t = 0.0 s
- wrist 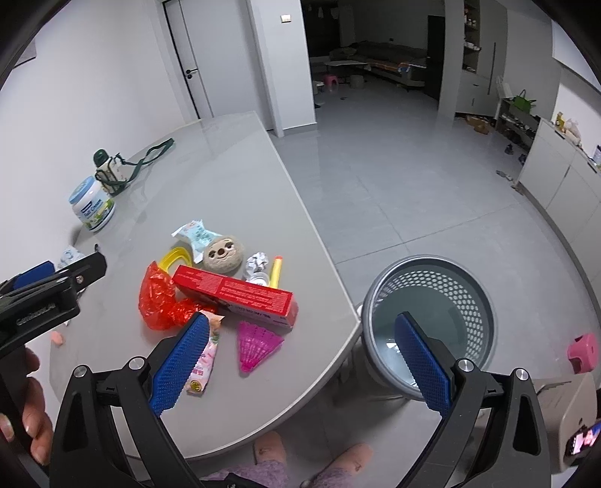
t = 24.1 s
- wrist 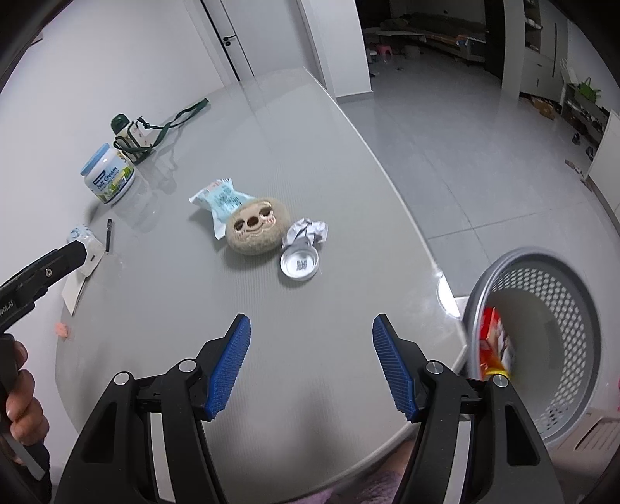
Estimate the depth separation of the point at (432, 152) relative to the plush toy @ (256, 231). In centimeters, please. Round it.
107
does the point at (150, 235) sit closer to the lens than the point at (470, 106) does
Yes.
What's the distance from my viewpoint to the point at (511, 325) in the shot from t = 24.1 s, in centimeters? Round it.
31
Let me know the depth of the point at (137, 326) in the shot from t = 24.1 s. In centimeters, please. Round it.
27
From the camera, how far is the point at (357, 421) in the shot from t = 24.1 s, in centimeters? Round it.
17
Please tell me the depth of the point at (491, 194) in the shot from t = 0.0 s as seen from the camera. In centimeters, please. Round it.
144
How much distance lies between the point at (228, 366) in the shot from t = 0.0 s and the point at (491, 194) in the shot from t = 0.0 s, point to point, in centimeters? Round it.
220
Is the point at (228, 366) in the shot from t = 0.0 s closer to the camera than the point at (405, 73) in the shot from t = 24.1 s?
Yes.
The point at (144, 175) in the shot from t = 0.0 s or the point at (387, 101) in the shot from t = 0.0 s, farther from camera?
point at (387, 101) in the shot from t = 0.0 s
